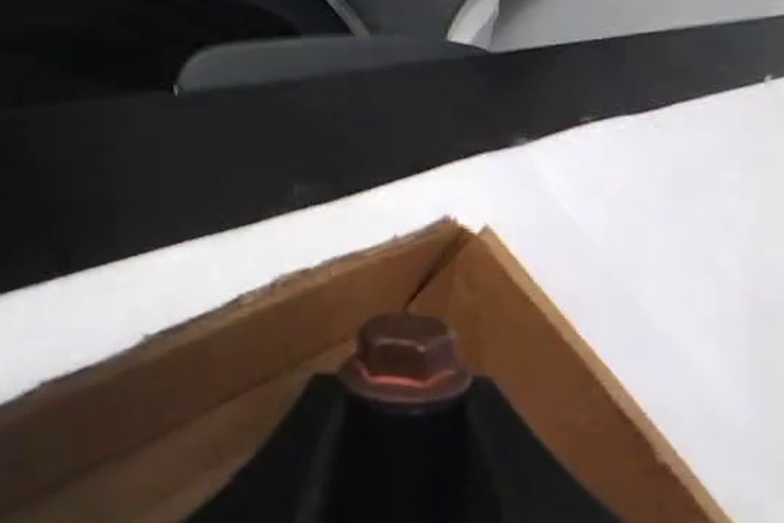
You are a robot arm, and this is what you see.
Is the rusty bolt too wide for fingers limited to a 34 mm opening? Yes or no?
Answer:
no
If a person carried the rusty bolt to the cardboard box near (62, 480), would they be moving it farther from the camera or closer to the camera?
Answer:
farther
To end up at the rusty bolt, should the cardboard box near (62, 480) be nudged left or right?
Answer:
right
